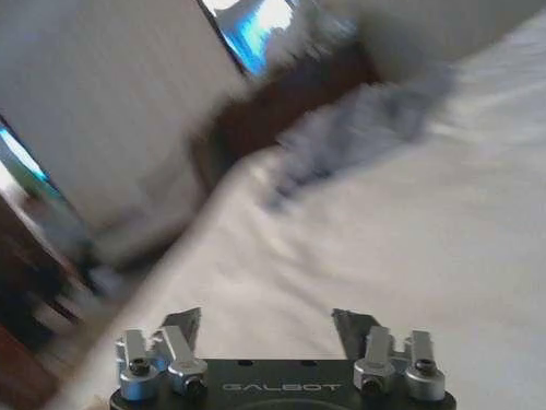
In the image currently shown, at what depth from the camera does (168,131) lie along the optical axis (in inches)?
153.55

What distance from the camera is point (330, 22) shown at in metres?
2.854

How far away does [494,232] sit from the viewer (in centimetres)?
53.2

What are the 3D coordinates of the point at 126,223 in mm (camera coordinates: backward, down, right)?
(-4430, 198, -1558)

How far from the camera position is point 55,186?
14.636 feet

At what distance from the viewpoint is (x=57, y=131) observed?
4.186 m

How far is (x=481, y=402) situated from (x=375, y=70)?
2.726 metres

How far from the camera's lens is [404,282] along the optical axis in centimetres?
55.7

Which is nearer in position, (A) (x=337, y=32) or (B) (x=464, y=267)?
(B) (x=464, y=267)

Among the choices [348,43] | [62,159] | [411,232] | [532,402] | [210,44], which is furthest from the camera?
[62,159]

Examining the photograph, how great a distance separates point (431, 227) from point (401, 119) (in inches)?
20.00

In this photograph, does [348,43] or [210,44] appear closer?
[348,43]

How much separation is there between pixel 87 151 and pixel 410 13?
10.258 feet

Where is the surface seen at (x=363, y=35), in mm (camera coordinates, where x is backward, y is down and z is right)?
(-2791, -1073, 566)

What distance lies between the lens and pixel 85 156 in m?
4.227

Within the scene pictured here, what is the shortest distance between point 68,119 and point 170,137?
3.601 feet

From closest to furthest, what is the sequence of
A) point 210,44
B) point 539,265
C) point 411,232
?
point 539,265
point 411,232
point 210,44

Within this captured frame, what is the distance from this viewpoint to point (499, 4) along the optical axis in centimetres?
298.5

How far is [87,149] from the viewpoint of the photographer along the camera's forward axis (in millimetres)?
4186

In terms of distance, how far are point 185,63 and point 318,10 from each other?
1300mm

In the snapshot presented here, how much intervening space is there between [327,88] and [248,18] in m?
0.933

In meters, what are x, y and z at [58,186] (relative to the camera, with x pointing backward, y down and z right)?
(-4.456, -0.201, -2.310)

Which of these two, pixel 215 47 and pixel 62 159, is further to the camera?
pixel 62 159
